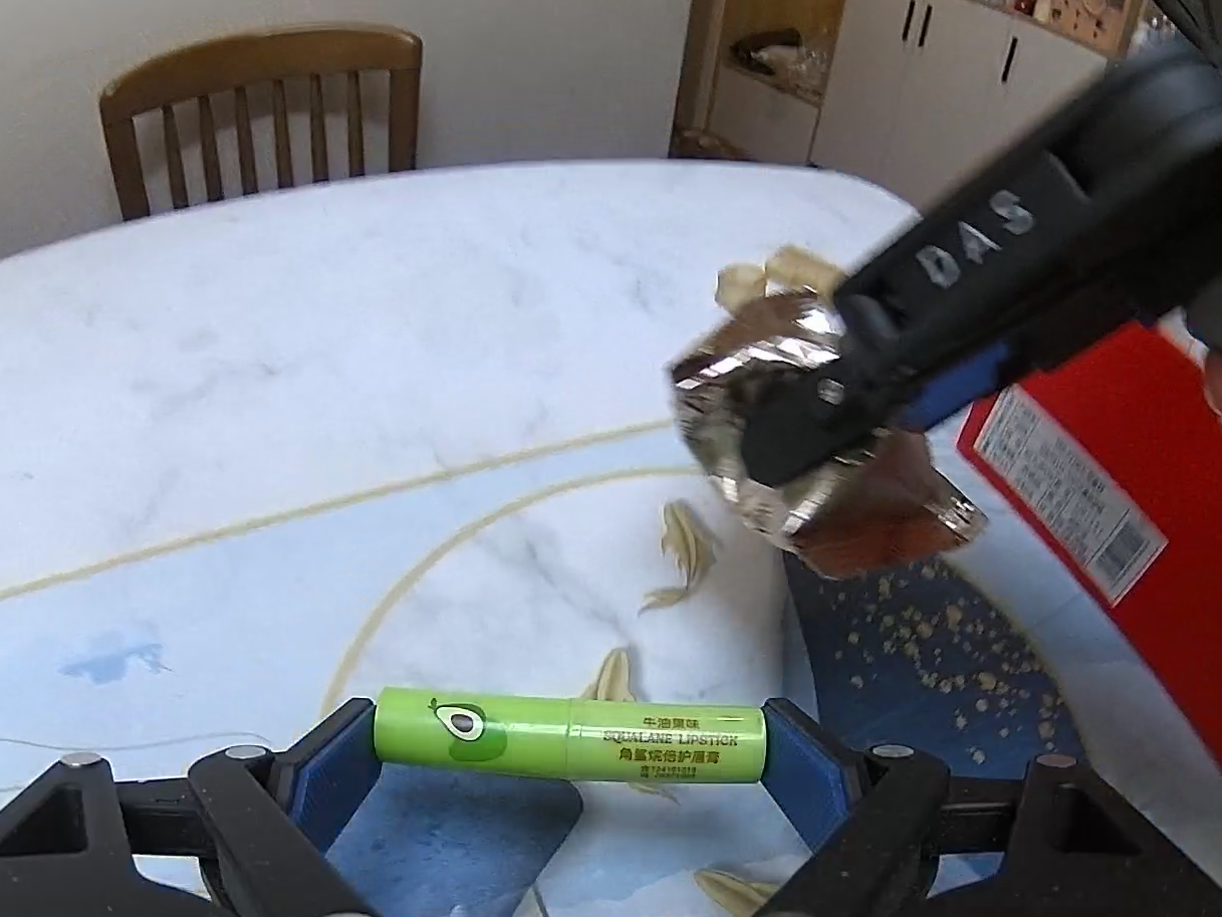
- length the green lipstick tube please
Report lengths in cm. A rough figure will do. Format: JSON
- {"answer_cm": 8}
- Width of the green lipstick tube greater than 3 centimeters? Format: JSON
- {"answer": false}
